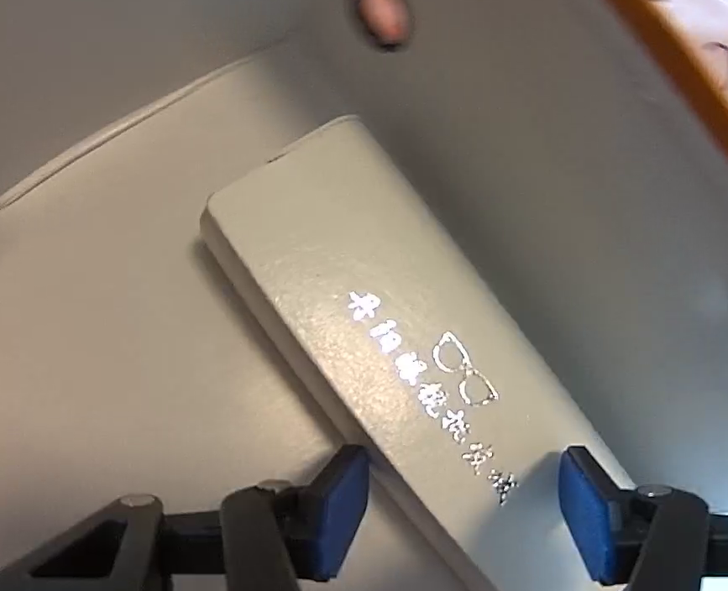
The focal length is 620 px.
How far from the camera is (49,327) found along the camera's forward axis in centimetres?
17.1

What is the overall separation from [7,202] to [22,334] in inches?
1.67

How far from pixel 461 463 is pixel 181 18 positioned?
0.147m

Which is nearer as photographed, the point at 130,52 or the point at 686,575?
the point at 686,575

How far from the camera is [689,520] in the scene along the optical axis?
80mm

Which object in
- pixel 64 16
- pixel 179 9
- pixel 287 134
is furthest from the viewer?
pixel 287 134

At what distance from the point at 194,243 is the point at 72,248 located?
3.9 centimetres

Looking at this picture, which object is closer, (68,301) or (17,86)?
(17,86)

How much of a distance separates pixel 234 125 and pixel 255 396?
8.6 centimetres

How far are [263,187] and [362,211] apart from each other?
27 mm

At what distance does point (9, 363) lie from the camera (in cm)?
16.6

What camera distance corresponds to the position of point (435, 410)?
0.486ft

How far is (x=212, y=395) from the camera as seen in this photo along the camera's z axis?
0.176 meters

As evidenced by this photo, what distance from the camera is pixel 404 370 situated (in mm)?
153

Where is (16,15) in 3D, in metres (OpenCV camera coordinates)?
(-0.090, -0.068, 0.128)

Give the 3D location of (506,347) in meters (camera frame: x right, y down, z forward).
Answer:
(0.036, 0.013, 0.155)

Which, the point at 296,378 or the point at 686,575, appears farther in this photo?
the point at 296,378

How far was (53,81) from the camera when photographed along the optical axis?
0.156m

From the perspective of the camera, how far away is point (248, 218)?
0.161m

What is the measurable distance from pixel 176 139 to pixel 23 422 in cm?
9.8

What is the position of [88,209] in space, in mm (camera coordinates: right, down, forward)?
(-87, -27, 181)

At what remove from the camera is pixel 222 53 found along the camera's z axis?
0.194m

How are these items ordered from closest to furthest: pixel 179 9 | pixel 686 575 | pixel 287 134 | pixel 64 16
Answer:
pixel 686 575, pixel 64 16, pixel 179 9, pixel 287 134
